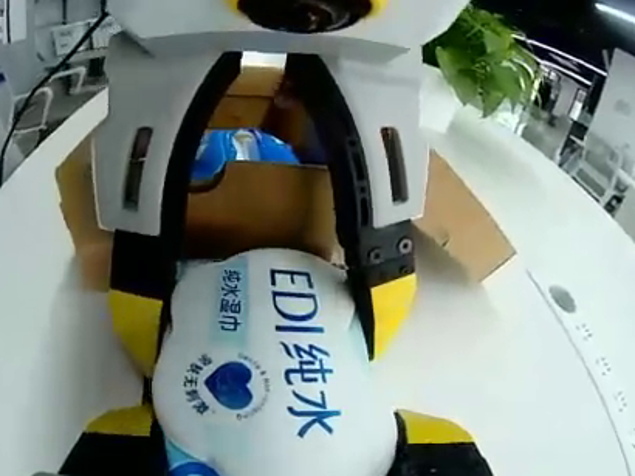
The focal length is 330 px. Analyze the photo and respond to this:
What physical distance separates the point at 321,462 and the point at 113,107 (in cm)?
11.6

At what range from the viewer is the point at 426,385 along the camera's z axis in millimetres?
173

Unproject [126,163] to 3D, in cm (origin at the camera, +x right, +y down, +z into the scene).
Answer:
(-5.8, -2.4, 8.6)

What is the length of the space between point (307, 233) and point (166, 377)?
0.364ft

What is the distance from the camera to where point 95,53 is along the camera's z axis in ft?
5.14

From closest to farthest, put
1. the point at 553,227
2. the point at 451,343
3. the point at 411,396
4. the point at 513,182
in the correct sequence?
the point at 411,396
the point at 451,343
the point at 553,227
the point at 513,182

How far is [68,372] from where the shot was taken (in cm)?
12.8

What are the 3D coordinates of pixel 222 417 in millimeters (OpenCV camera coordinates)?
(-24, 47, 74)

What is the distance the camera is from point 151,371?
0.11m

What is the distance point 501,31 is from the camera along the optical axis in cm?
42.3

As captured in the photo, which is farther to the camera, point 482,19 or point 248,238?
point 482,19

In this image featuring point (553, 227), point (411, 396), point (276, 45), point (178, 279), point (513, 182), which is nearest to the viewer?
point (276, 45)

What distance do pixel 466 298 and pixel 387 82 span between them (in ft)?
0.66

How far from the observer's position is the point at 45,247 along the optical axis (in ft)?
0.62

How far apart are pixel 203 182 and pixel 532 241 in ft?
1.25

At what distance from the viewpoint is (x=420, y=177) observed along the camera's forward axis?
0.362 ft

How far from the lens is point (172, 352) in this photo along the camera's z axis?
89mm

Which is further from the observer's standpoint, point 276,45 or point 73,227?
point 73,227

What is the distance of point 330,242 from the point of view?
0.18 m

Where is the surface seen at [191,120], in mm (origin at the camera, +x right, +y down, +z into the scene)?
(-38, -37, 91)

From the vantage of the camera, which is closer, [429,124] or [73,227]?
[73,227]

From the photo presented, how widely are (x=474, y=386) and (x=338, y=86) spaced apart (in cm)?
18.9

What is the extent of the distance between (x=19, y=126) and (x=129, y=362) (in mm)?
2045
